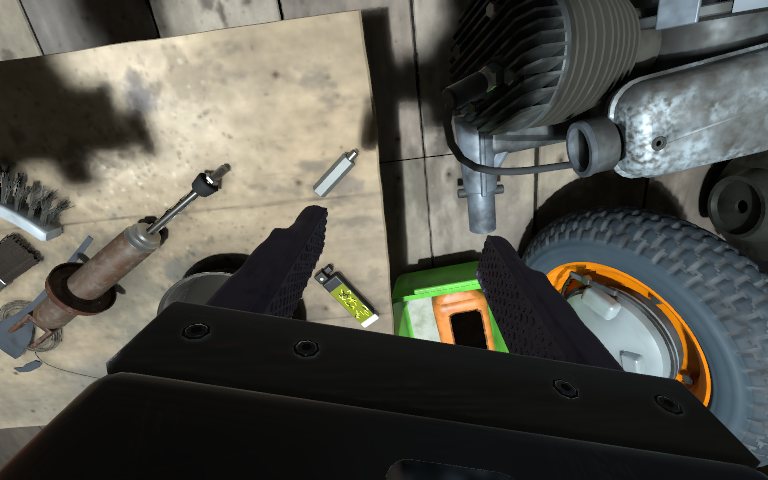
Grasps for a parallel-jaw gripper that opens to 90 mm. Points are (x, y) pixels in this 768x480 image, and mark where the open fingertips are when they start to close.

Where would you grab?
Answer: [[323, 157], [351, 184]]

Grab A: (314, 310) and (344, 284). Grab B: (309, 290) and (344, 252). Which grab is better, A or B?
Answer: B

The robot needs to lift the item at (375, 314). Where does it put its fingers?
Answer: [[333, 304], [362, 282]]

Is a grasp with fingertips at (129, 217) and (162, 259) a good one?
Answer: Yes

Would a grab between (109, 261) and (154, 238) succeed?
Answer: No

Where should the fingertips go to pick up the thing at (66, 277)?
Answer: [[139, 209], [174, 250]]

